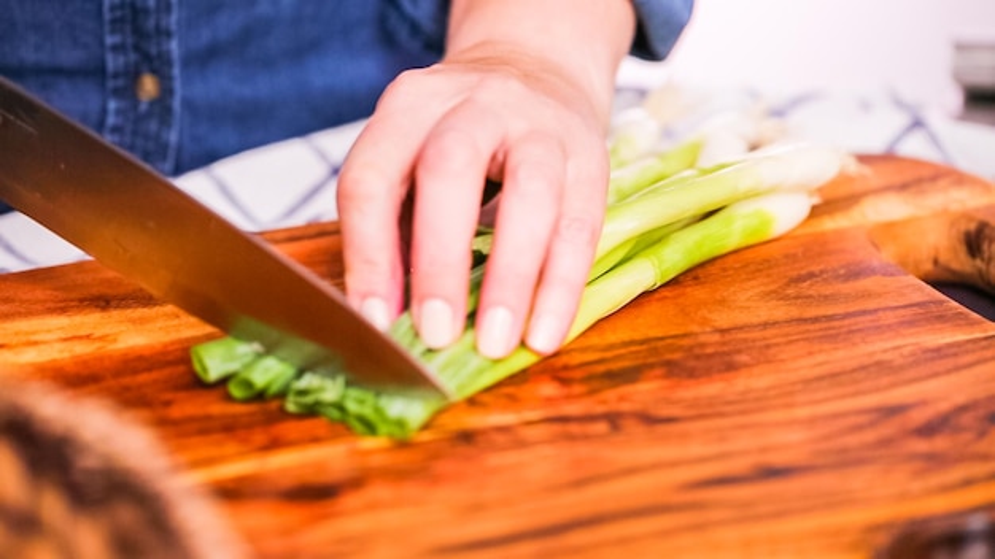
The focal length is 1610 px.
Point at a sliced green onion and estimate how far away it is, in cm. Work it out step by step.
Location: (223, 358)
Opposite edges: (194, 366), (261, 346)
Apparent span = √((261 − 194)² + (366 − 346)²) = 70 px
Real span ≈ 2.3 cm
Distance from the camera = focal length × real span ÷ apparent span = 1610 × 2.3 ÷ 70 = 52.9 cm
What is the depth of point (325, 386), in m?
0.517
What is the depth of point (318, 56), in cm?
77.8
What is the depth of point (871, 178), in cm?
73.8
